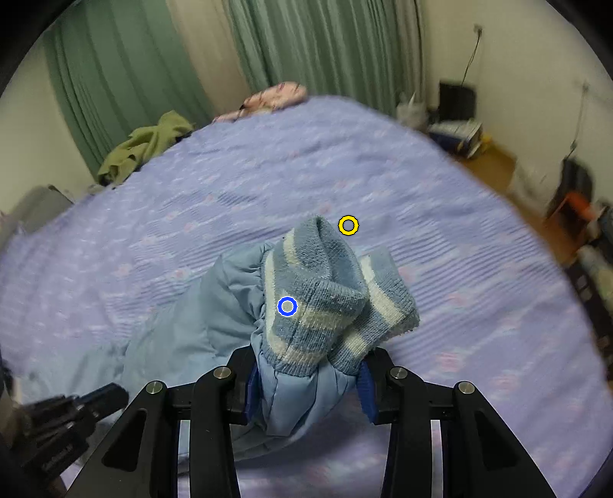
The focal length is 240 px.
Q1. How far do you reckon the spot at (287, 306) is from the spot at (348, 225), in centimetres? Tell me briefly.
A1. Straight line: 22.1 centimetres.

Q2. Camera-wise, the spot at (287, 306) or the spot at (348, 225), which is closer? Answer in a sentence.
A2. The spot at (287, 306) is nearer.

